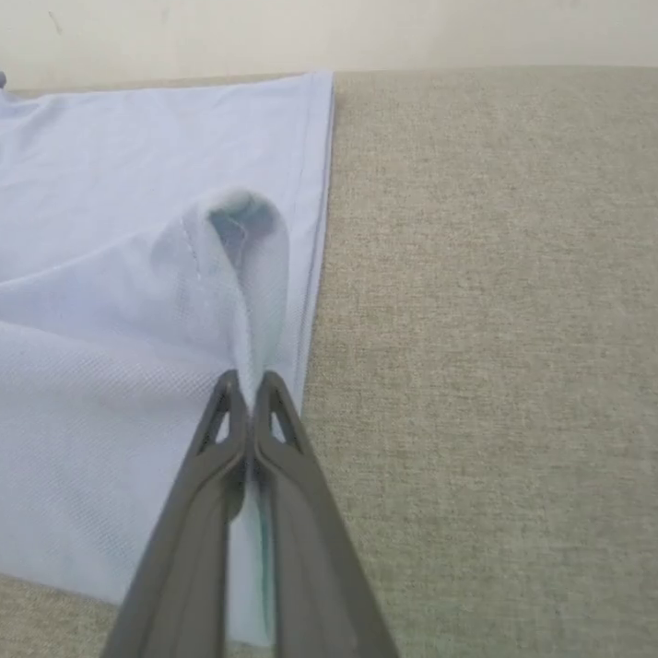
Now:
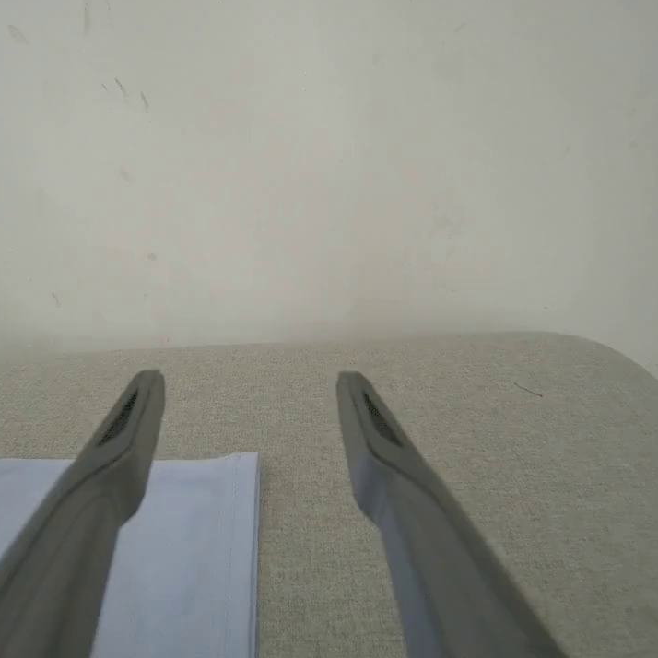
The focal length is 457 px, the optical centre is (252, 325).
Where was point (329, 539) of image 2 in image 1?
[388, 280]
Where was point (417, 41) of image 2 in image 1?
out of view
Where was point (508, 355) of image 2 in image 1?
[655, 86]
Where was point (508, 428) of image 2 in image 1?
[647, 170]
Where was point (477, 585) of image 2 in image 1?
on the gripper
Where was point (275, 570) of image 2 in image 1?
[314, 310]
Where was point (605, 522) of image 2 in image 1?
out of view
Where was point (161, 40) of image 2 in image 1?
out of view
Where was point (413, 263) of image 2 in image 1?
out of view
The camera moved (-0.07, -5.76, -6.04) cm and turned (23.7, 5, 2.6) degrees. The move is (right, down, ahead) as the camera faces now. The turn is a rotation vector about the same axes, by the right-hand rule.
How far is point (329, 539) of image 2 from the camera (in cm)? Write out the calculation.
Same point in image 1: (388, 280)
Lens distortion: small
Without the rotation = (388, 280) rotated by (-23.7, -5, -2.6) degrees = (352, 468)
Shift in y = 468 - 539 = -71 px
Pixels from centre = 468 - 325 = 143 px
Depth = (focal length * move down - pixels from centre * move ahead) / shift = (457 * (-5.76) - 143 * (-6.04)) / (-71) = (-2632.32 - (-863.72)) / (-71) = -1768.6 / (-71) = 24.9 cm
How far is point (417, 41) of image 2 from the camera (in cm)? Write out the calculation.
Same point in image 1: out of view, so can't triangulate
Depth ~ 37.3 cm
